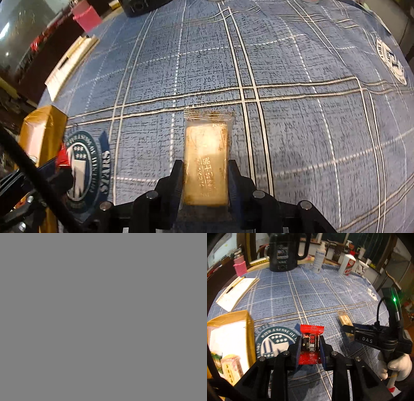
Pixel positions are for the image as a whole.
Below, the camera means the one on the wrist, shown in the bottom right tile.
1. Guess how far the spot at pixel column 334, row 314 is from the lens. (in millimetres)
Maybe 234 mm.
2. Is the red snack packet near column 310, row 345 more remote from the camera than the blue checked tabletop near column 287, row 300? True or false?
false
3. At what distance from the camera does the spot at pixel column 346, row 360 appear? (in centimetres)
About 6.9 cm from the camera.
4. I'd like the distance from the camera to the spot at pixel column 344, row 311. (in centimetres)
Its depth is about 24.0 cm.
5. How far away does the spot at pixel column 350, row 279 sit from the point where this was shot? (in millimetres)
Close to 410 mm.
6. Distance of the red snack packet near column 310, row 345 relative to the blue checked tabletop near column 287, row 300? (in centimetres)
It comes to 16.5 cm.
